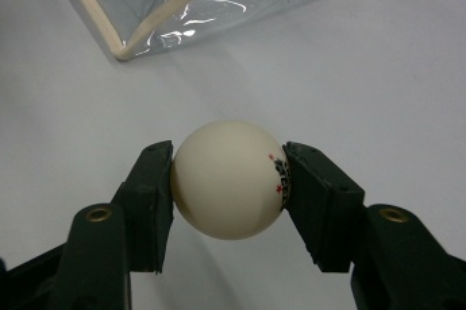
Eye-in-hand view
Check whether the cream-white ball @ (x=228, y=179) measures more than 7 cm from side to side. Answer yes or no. No.
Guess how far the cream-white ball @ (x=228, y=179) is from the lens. Approx. 70 mm.
